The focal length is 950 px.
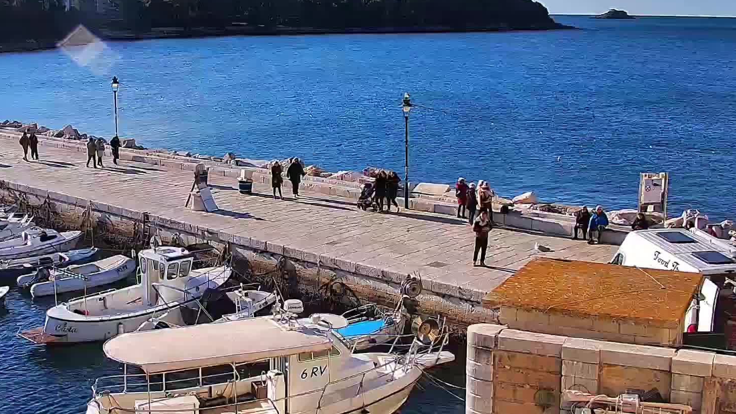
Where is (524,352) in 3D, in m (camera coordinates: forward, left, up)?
(10.57, -1.73, -1.61)

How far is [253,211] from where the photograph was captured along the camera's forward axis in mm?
26771

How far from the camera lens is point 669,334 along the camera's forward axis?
10382 millimetres

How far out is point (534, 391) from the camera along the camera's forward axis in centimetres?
1067

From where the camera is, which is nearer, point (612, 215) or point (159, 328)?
point (159, 328)

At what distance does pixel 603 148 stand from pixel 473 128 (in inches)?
500

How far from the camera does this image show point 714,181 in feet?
158

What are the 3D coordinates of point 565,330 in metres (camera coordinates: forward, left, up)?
(10.80, -2.22, -1.39)

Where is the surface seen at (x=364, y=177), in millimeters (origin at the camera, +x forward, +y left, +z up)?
(33160, 108, 1024)

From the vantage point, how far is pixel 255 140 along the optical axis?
65535 mm

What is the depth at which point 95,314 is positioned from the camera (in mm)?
20646

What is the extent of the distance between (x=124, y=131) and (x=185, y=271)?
4934cm

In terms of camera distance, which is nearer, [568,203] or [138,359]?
[138,359]

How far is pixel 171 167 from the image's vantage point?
34.0 metres

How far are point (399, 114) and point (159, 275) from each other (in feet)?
197

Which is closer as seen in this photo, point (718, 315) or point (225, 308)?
point (718, 315)

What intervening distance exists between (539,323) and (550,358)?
0.56m

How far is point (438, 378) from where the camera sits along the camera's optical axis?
18256 millimetres

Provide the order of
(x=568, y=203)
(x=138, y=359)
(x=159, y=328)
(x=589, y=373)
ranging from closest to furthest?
(x=589, y=373) < (x=138, y=359) < (x=159, y=328) < (x=568, y=203)

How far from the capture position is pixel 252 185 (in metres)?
30.5

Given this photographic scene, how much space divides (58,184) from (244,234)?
1000 cm

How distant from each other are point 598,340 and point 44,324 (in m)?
14.4

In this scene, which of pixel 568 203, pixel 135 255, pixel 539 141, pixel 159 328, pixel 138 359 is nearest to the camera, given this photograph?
pixel 138 359
